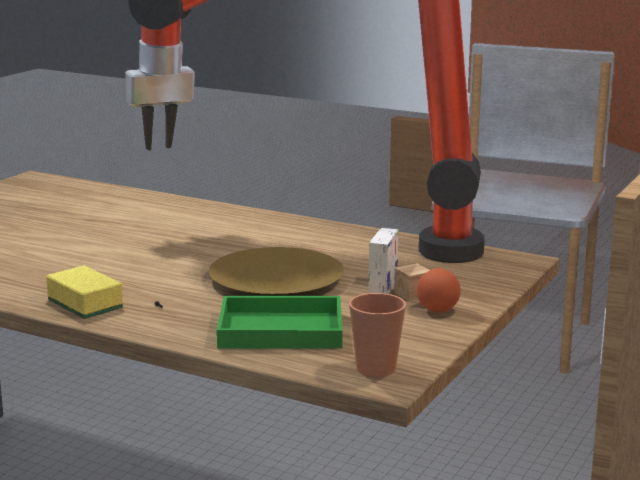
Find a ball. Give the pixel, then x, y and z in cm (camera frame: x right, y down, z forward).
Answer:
(438, 290), at (17.6, 7.5, 173.3)

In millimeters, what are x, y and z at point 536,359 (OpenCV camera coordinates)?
(630, 348, 3388)

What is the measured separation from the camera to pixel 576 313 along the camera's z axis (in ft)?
12.21

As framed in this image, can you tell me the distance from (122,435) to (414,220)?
2.00 m

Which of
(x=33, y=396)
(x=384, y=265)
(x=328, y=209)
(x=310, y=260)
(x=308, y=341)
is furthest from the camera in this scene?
(x=328, y=209)

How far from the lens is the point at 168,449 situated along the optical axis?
2875mm

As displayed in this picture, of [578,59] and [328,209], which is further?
[328,209]

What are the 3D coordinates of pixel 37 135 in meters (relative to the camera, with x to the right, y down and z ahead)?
(-1.451, -0.537, 5.977)

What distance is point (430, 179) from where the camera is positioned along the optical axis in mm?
1948

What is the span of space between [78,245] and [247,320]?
473mm

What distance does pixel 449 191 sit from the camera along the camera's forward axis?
194.9 cm

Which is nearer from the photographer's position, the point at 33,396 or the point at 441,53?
the point at 441,53

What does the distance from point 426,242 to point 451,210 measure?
0.07 metres

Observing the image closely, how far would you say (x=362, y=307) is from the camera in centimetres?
158.1

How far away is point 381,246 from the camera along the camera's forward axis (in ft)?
5.91

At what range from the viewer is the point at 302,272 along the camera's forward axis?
6.311 feet

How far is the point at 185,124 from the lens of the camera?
20.423ft

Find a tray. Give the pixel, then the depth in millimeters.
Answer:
(280, 322), 1724 millimeters

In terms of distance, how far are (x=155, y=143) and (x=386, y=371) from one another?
441.6 centimetres
